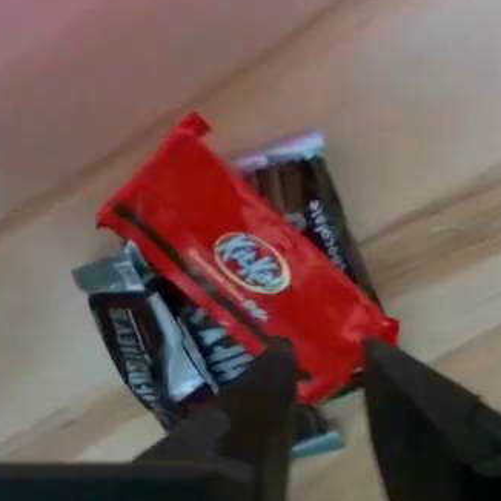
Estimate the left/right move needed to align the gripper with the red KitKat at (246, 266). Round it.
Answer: 2 cm to the left
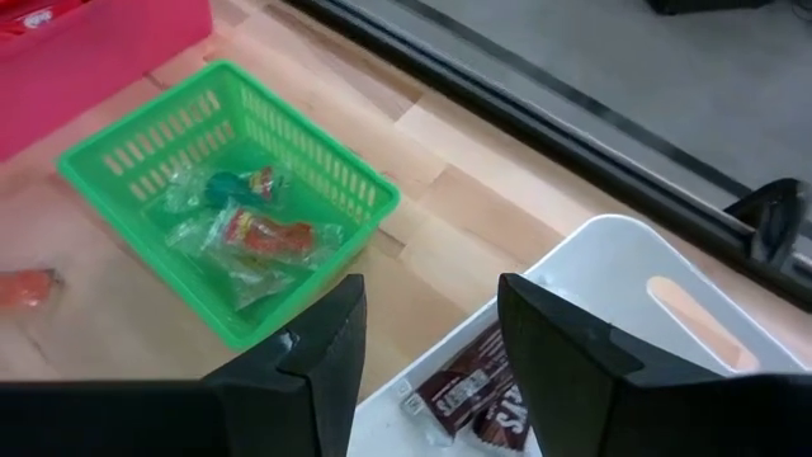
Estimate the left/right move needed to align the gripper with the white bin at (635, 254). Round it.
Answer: 10 cm to the right
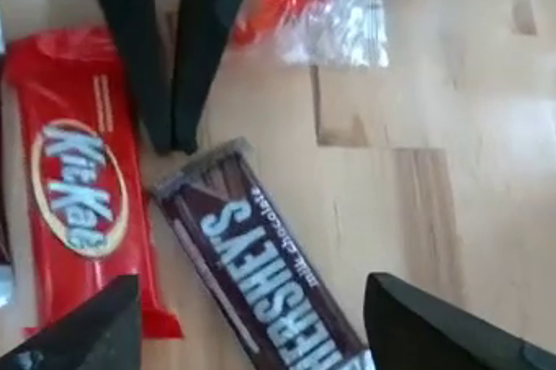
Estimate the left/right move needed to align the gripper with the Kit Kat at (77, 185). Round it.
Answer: 5 cm to the left
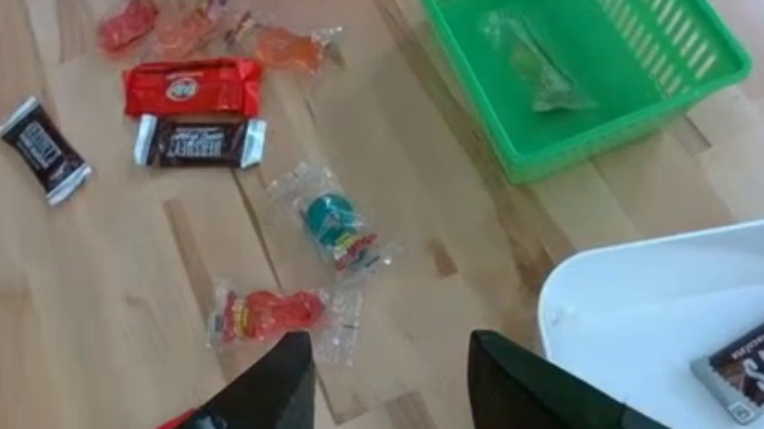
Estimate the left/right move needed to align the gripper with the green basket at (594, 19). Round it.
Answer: 12 cm to the right
